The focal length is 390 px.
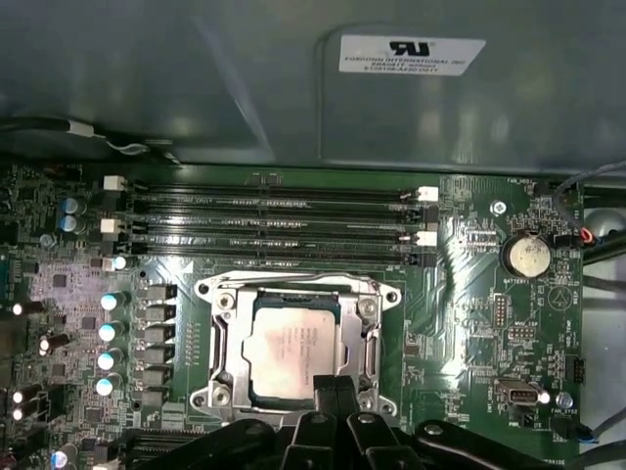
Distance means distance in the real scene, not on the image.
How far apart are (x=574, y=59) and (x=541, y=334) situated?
0.150 m

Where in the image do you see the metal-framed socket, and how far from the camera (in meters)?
(223, 338), 0.190 meters

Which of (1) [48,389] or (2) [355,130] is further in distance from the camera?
(1) [48,389]

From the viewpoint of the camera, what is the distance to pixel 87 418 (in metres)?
0.193

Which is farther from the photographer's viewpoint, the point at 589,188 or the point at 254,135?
the point at 589,188

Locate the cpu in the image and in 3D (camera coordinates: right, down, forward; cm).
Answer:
(294, 347), at (-0.8, 5.2, 18.6)

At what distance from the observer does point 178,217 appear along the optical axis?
19.5 cm

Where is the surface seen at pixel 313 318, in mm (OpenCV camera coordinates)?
(1, 38, 186)

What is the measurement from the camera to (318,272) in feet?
0.633

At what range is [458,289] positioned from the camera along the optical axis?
194mm

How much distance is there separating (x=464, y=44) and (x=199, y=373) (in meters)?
0.179

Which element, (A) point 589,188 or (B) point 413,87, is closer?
(B) point 413,87

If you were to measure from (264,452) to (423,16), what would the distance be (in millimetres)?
106

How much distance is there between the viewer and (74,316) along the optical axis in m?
0.196

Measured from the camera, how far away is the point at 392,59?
8.9cm

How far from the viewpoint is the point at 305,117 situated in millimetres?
131

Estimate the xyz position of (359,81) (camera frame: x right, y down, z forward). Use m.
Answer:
(0.013, -0.041, 0.101)

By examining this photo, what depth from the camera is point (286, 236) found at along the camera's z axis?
194 millimetres

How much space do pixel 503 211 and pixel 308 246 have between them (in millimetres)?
99
